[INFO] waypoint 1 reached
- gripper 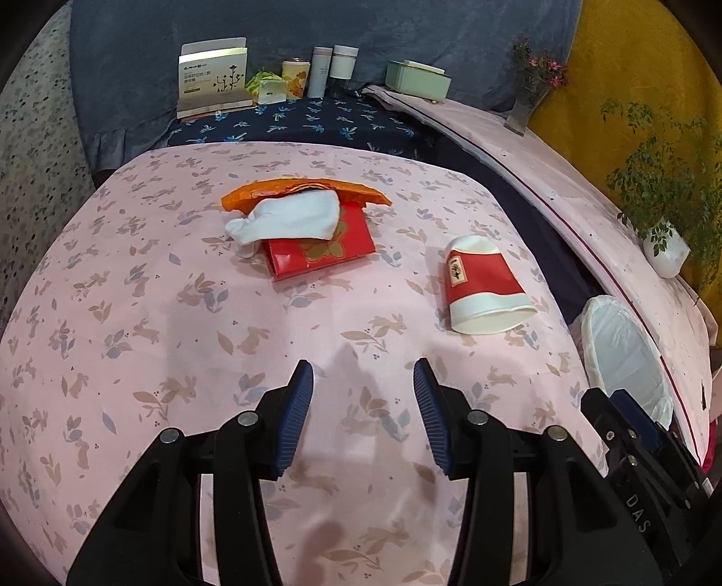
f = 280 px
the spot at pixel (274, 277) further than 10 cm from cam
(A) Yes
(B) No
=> A
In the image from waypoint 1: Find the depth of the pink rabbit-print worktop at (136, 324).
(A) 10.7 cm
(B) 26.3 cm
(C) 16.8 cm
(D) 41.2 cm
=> C
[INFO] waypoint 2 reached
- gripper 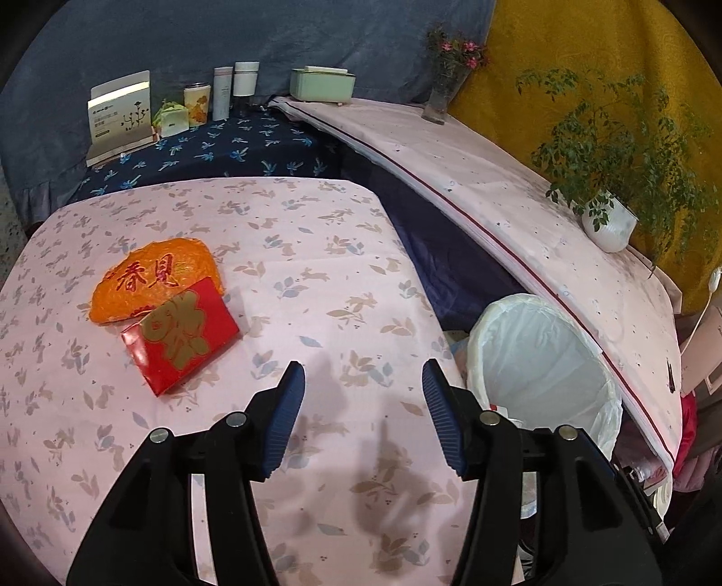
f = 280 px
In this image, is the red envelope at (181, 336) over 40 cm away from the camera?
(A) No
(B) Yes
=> A
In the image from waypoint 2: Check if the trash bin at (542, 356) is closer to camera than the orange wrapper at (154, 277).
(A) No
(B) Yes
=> A
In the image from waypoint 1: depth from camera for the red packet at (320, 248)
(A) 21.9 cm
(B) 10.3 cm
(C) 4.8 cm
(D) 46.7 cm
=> A
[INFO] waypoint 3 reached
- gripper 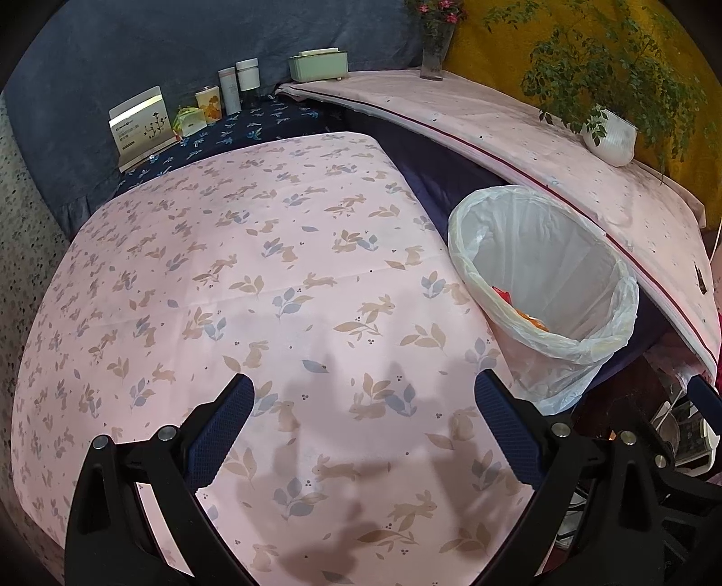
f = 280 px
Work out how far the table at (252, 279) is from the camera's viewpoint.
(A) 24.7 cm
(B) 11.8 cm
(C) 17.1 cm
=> A
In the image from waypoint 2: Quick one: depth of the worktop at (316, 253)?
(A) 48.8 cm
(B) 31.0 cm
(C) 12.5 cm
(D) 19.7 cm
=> B
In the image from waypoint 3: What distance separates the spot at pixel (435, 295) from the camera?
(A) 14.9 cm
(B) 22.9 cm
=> B
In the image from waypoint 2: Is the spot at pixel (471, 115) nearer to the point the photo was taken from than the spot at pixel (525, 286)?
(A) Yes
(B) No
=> B
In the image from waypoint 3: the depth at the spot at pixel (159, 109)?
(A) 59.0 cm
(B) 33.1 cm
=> A
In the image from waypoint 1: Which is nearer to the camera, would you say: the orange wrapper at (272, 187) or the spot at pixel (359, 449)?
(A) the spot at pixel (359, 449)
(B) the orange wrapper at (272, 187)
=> A
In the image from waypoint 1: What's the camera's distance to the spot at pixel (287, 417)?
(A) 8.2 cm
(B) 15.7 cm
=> A
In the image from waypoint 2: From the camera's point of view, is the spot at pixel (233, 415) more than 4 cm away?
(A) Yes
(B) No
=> A
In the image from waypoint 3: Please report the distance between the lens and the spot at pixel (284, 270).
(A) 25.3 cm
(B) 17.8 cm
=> A
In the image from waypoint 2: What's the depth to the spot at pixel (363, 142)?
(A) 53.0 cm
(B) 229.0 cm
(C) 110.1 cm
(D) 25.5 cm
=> A
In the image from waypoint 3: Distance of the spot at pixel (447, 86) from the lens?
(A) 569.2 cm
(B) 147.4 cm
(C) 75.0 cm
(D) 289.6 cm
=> C
